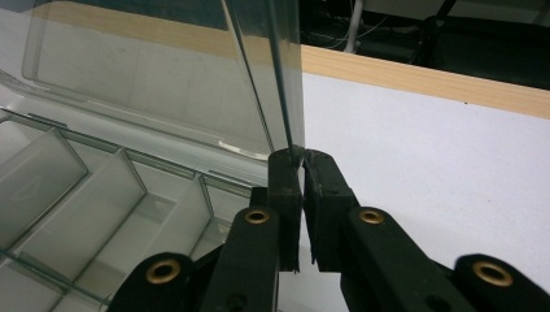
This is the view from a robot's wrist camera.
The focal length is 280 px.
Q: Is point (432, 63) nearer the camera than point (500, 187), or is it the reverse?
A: point (500, 187)
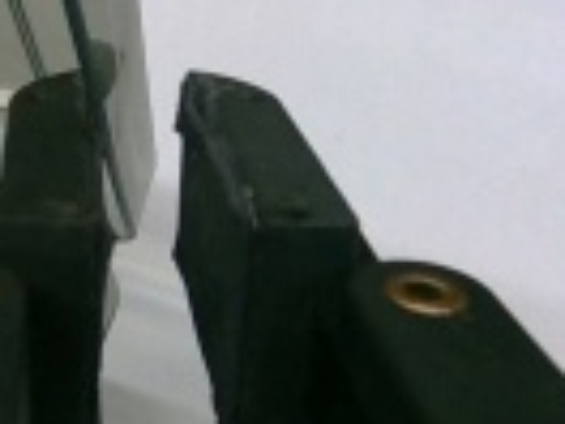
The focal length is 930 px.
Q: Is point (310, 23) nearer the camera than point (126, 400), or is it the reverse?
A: point (126, 400)
